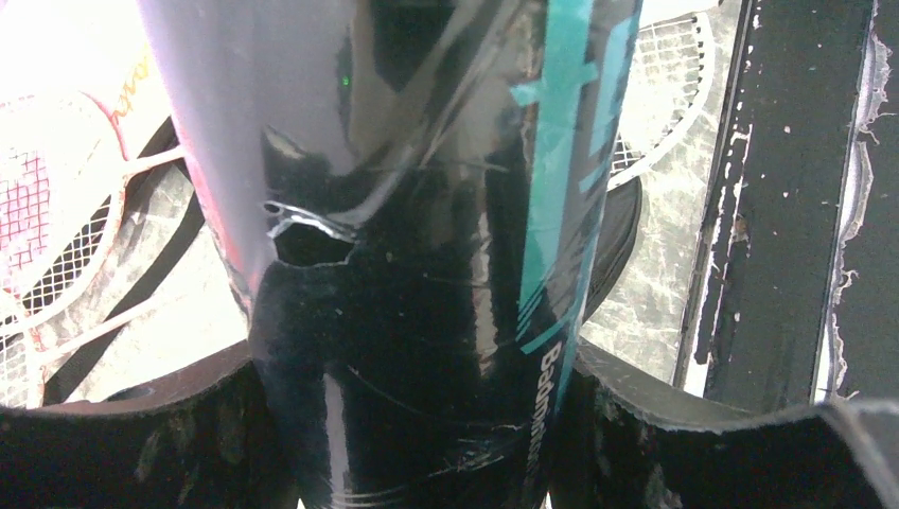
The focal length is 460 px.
How close are the fingertips to the glossy dark tube, distance-wise, in cm?
About 10.1 cm.

